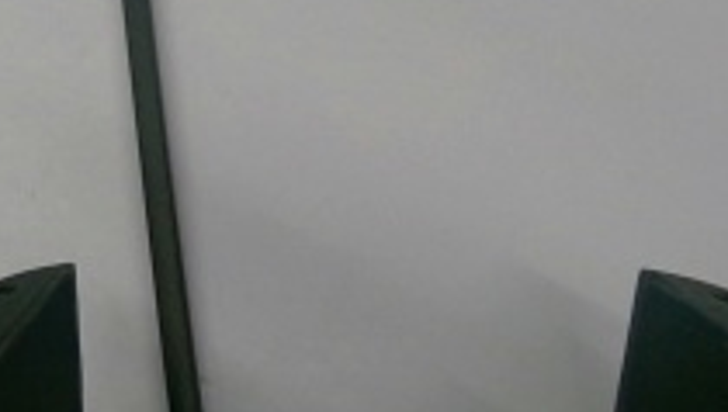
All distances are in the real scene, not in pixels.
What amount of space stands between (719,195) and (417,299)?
61 mm

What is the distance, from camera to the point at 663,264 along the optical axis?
5.45 inches

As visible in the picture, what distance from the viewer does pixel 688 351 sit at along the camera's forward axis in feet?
0.272

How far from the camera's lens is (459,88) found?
6.00 inches

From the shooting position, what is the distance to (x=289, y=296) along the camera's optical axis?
0.127 m

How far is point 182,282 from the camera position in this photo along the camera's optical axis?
0.125 metres

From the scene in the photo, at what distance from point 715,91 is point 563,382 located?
2.80 inches

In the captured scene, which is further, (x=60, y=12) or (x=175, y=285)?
(x=60, y=12)

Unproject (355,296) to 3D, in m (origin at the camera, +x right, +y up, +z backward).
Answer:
(-0.002, -0.015, -0.128)

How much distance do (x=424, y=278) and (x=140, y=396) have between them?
5.2 cm

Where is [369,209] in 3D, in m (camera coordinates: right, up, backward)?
(0.001, -0.001, -0.137)

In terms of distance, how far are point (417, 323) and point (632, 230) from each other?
0.044 metres

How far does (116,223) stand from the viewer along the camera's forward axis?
0.129 meters

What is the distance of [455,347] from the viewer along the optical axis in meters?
0.126

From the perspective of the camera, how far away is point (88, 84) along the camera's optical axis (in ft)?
0.467

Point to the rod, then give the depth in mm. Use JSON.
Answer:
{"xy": [161, 254], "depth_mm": 126}

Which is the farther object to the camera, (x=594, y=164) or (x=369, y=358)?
(x=594, y=164)

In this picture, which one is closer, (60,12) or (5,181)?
(5,181)
